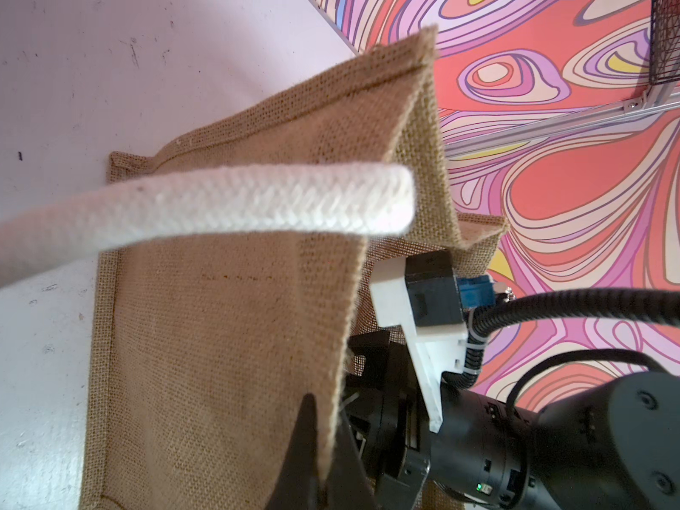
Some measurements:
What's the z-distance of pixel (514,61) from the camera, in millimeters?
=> 616 millimeters from the camera.
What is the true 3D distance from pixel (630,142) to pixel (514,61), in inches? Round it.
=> ~14 inches
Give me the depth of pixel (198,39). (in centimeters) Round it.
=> The depth is 27 centimeters.
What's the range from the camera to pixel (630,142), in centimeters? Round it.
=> Its depth is about 71 centimeters.
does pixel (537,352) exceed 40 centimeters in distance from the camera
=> Yes
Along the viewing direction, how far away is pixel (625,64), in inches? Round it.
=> 25 inches from the camera.
